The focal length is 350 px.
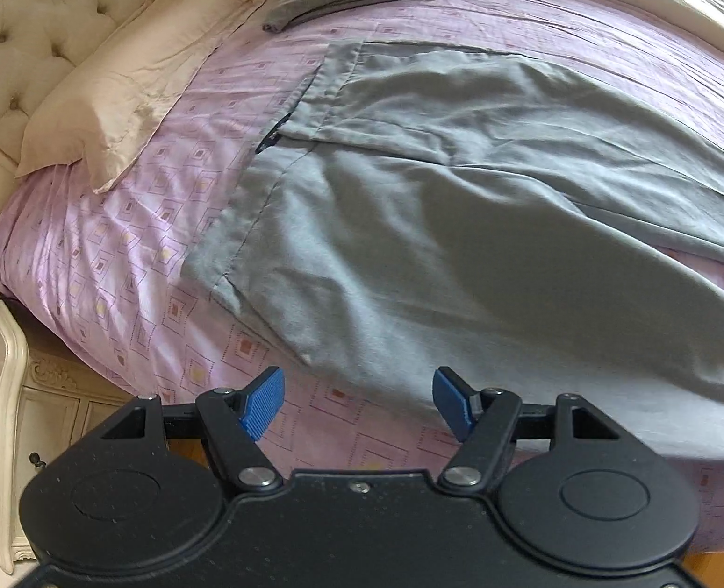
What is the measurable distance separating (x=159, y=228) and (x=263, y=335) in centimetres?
19.3

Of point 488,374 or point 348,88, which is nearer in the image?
point 488,374

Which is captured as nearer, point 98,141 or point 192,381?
point 192,381

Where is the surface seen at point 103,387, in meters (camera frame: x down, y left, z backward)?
(0.183, 0.510, -0.522)

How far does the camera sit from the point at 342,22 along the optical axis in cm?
40.2

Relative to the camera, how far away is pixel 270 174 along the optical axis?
27.9 centimetres

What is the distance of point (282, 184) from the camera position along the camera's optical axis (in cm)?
27.1

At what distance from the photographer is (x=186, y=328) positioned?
0.889 feet

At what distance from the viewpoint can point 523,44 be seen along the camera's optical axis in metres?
0.32

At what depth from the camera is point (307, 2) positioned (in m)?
0.41

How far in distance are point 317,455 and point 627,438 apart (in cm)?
20.4

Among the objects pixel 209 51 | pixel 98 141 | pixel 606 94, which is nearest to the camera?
pixel 606 94

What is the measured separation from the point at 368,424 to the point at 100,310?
0.32m

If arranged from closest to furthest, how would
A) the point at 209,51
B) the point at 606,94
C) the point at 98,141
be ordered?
the point at 606,94 → the point at 98,141 → the point at 209,51

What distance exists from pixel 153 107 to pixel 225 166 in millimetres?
247

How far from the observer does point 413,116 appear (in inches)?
11.25

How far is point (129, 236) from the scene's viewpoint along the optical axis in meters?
0.33

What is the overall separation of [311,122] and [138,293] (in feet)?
0.80

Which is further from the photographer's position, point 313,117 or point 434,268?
point 313,117

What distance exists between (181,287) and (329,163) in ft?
0.57

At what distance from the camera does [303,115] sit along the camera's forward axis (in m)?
0.31

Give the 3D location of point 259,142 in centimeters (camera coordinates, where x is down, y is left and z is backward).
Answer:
(-15.0, 10.2, -30.7)

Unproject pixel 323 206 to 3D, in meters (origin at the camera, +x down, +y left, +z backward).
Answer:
(-0.070, 0.031, -0.266)
